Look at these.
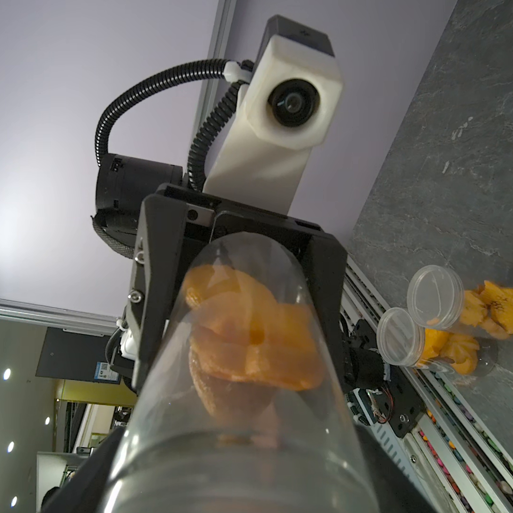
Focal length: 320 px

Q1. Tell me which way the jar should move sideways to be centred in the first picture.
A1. left

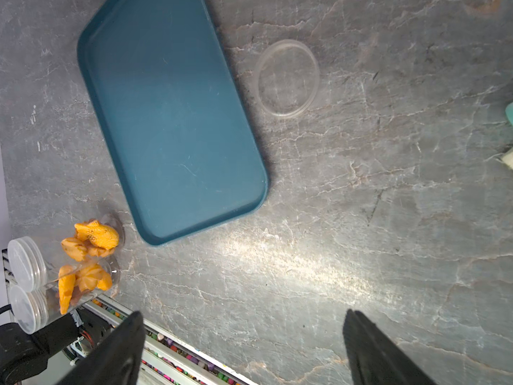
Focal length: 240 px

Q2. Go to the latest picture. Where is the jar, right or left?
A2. left

